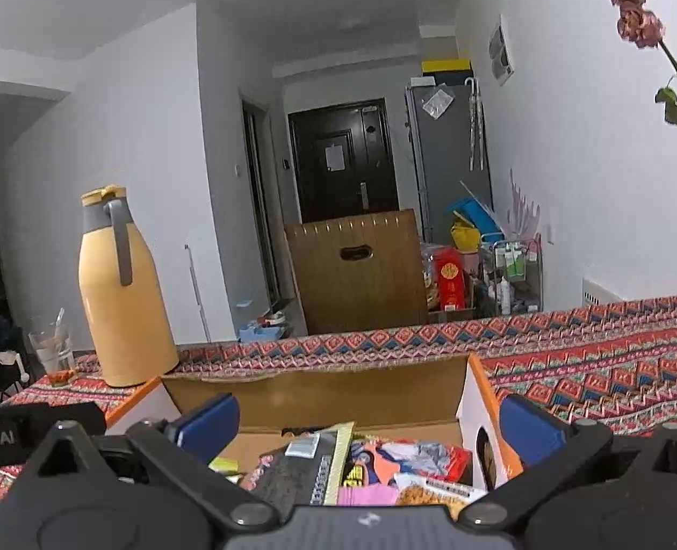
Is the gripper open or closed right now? The gripper is open, with its two jaws held wide apart.
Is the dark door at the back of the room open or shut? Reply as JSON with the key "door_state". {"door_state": "shut"}
Is the dark foil pack at <300, 473> nearer to the camera than the point at <108, 351>, or the other way round? Return JSON. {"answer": "dark foil pack at <300, 473>"}
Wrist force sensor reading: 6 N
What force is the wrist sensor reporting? The wrist sensor is reporting a force of 6 N.
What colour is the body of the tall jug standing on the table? The jug's body is a yellow-orange colour.
